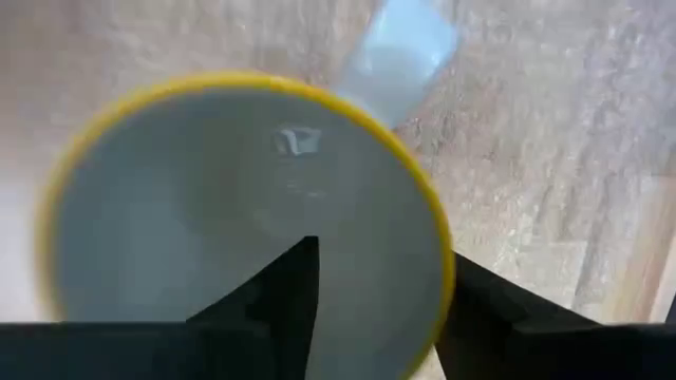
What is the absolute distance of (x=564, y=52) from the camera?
15.1 cm

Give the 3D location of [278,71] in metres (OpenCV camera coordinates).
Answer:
(-0.029, -0.056, 0.156)

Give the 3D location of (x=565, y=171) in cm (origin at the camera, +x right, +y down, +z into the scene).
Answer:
(10.9, -1.1, 16.5)

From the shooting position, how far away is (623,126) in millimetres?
159

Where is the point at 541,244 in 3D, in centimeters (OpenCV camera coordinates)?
(10.3, 2.6, 17.5)

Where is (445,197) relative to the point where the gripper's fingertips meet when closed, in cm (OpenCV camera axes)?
(4.2, -1.7, 6.0)

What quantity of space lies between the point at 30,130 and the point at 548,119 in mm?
250

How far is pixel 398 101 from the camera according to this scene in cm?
15.8

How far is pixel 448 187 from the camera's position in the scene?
0.552 feet

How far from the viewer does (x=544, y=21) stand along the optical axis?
5.85 inches

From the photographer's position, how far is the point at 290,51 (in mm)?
154

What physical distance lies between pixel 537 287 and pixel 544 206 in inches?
1.79

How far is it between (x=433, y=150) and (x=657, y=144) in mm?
106

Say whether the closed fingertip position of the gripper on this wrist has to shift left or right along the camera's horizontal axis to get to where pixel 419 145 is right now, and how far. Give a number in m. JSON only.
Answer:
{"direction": "right", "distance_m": 0.028}

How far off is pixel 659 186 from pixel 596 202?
0.099ft

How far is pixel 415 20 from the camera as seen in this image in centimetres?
14.9

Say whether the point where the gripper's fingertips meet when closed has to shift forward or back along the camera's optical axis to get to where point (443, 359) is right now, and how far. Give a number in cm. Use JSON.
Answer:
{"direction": "back", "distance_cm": 2.3}

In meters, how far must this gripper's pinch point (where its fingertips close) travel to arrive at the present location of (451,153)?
0.079

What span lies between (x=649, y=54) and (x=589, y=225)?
0.268 feet

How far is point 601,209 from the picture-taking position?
16.9cm

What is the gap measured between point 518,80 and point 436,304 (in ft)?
0.390

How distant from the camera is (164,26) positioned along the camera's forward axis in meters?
0.153
